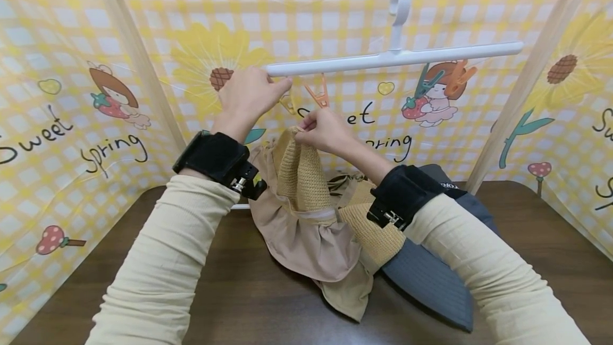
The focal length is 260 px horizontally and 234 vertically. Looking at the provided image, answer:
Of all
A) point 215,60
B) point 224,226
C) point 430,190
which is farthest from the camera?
point 224,226

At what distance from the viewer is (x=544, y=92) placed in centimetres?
49.9

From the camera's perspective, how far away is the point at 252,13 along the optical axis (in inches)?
15.33

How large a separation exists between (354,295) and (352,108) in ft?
1.246

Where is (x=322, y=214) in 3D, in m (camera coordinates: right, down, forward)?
(0.025, 0.071, 0.391)

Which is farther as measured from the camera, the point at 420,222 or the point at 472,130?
the point at 472,130

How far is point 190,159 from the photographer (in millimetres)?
260

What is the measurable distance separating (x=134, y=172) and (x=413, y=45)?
698mm

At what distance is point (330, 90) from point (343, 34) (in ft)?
0.338

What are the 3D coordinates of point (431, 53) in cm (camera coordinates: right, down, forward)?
(17.9, -18.9, 36.3)

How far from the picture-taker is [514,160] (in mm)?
619

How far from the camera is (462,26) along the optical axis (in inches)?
17.18

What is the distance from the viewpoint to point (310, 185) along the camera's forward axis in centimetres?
38.6

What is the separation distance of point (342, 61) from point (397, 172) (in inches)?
8.30

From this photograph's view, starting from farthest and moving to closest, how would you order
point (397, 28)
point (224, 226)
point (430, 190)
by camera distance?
point (224, 226), point (397, 28), point (430, 190)

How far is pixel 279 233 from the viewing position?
1.605 feet

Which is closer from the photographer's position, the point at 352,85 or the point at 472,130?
the point at 352,85

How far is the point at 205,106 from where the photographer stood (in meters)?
0.508

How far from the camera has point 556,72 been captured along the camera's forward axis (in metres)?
0.470

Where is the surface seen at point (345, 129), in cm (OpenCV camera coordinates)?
(5.1, -6.1, 33.6)

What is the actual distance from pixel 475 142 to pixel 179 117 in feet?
2.135

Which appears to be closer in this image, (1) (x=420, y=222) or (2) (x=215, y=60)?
(1) (x=420, y=222)

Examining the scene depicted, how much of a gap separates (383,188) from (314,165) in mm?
128
